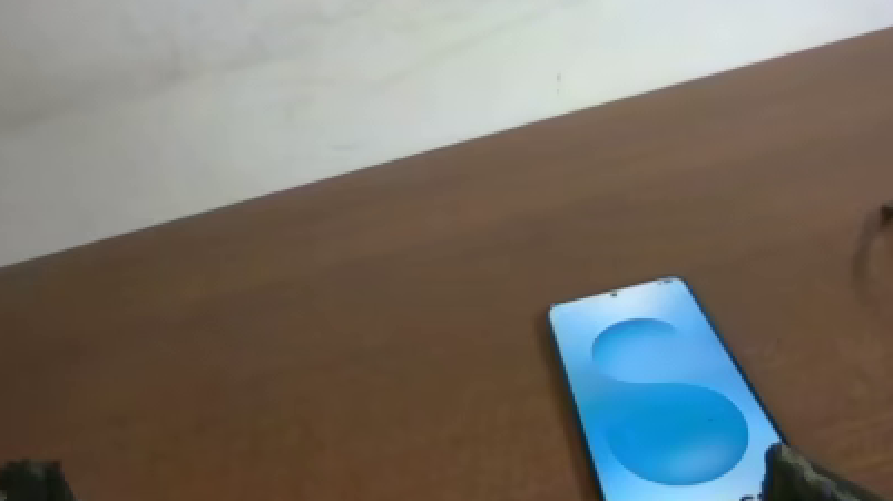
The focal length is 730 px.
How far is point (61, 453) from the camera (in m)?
0.40
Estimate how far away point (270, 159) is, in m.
0.62
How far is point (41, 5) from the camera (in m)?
0.55
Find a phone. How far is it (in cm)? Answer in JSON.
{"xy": [675, 426], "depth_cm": 30.1}
